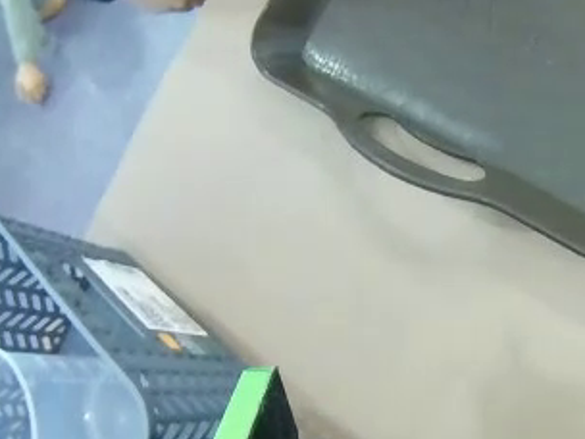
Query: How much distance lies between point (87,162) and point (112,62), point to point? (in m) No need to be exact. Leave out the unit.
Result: 0.30
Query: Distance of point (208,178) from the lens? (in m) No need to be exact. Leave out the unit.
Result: 0.49
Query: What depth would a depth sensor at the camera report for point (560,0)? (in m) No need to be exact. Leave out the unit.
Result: 0.36
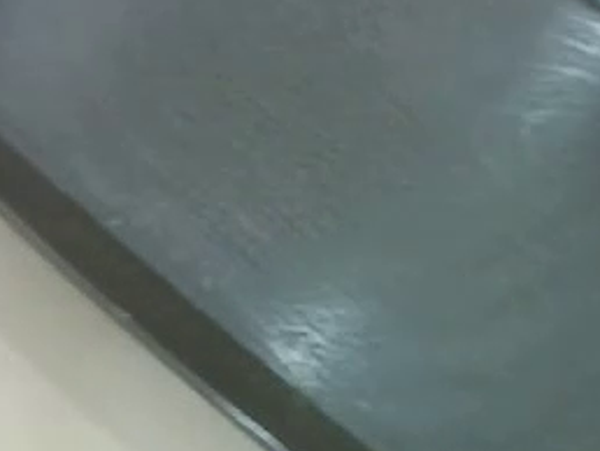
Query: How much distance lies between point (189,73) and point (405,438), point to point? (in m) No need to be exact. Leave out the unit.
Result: 0.14
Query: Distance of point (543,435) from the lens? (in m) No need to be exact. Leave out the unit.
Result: 0.24
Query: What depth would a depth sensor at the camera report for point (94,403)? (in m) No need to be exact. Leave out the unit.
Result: 0.26
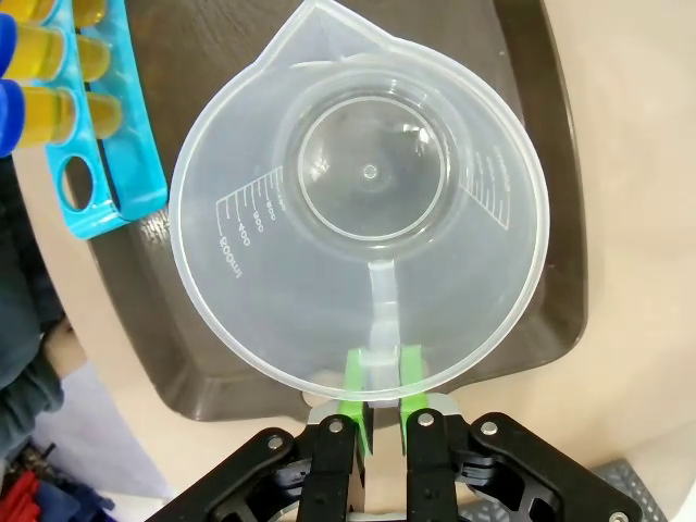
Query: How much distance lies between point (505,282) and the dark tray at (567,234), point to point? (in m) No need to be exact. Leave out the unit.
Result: 0.12
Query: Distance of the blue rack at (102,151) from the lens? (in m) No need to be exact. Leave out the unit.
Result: 0.17
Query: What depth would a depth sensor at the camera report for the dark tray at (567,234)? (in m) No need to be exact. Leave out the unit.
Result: 0.20
